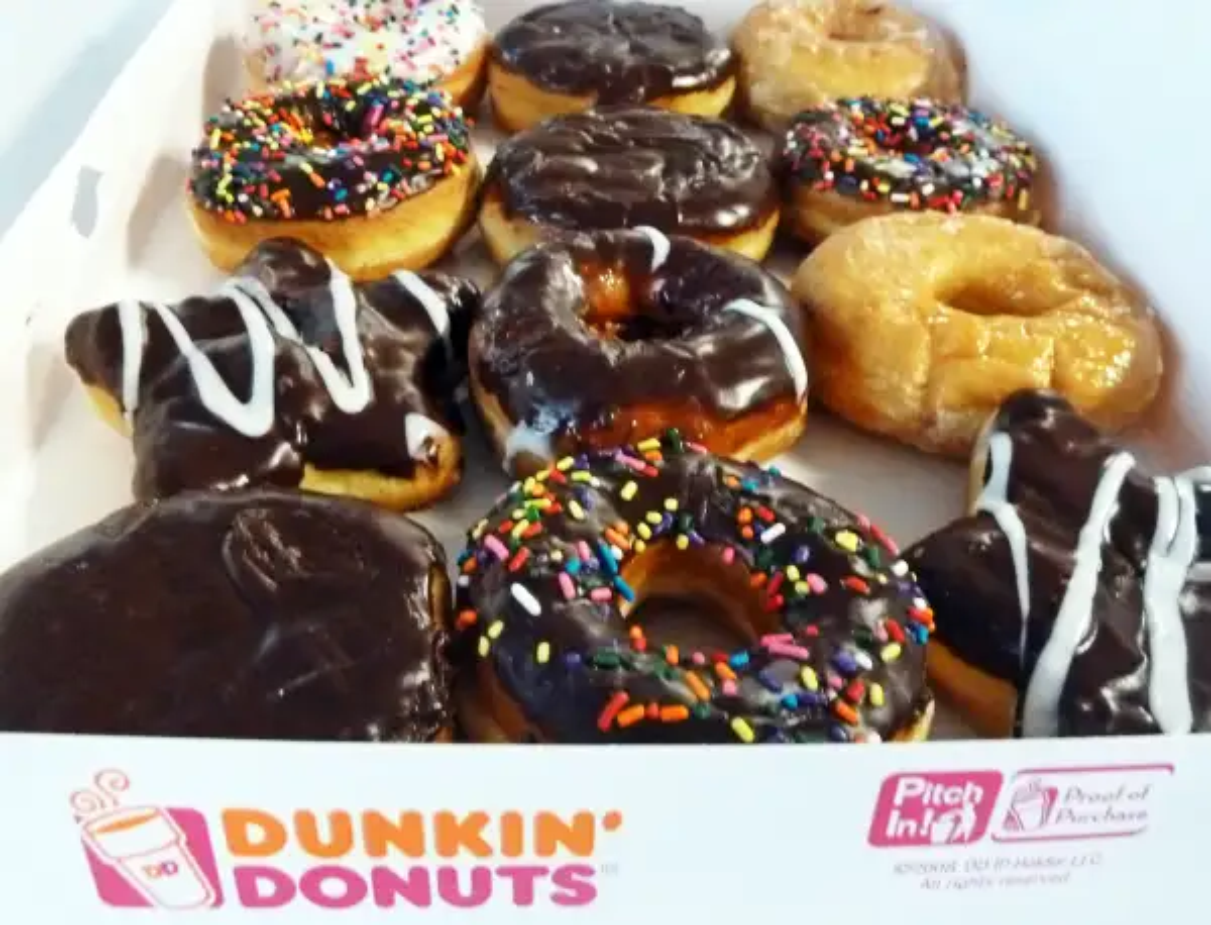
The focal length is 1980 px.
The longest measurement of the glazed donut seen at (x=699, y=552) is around 9.1 centimeters.
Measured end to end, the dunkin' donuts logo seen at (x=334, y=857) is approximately 8.7 centimeters.
